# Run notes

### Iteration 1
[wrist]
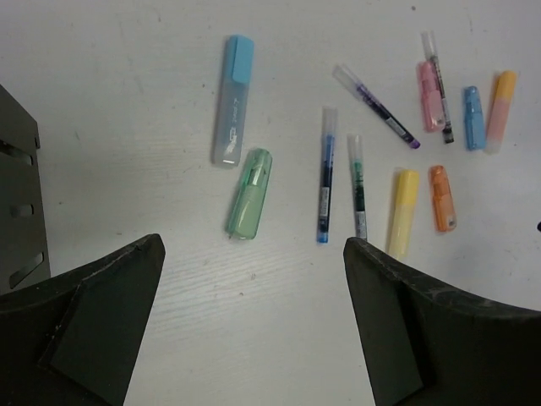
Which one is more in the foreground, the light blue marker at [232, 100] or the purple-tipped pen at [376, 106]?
The light blue marker sits closer.

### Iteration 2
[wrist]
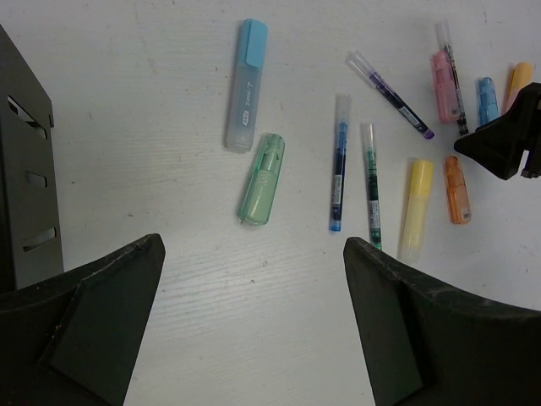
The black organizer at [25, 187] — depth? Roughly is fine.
Depth: 152 mm.
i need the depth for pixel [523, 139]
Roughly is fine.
329 mm.
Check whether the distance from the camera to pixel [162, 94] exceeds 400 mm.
No

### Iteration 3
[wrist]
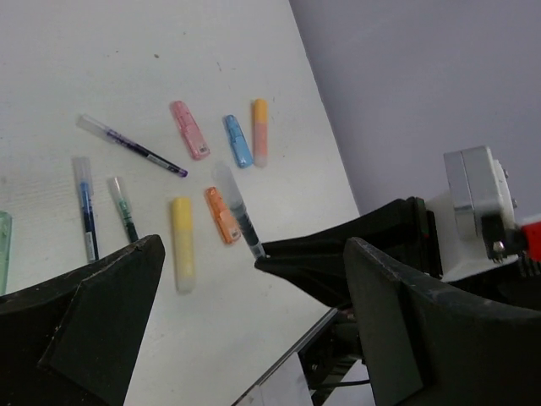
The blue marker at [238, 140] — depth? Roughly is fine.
About 521 mm.
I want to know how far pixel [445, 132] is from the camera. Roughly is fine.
Looks like 655 mm.

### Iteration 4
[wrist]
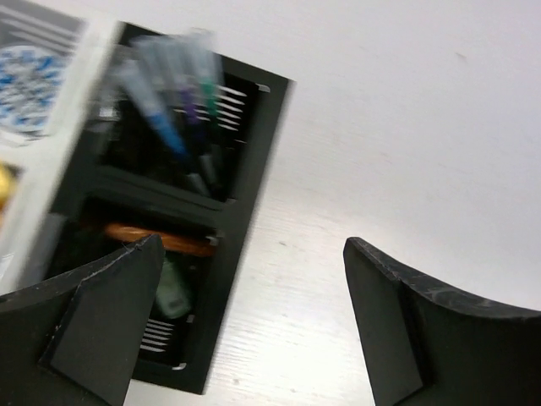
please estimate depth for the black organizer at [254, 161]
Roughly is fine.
193 mm from the camera.
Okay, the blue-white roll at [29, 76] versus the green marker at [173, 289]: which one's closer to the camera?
It's the blue-white roll.
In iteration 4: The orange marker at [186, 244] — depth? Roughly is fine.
239 mm or so.
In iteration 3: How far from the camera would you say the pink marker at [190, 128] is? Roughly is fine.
Maybe 461 mm.
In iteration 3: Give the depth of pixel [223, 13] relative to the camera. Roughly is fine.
567 mm.
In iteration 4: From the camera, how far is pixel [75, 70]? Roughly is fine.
Around 182 mm.
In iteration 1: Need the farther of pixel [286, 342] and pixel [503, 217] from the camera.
It would be pixel [503, 217].
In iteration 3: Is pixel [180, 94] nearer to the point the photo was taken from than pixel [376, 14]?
Yes
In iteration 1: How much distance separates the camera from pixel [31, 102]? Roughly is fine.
I'd estimate 240 mm.
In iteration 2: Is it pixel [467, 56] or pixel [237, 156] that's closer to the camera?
Pixel [237, 156] is in front.
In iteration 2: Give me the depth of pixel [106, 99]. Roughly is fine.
About 257 mm from the camera.
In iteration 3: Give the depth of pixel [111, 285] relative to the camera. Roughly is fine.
I'd say 102 mm.
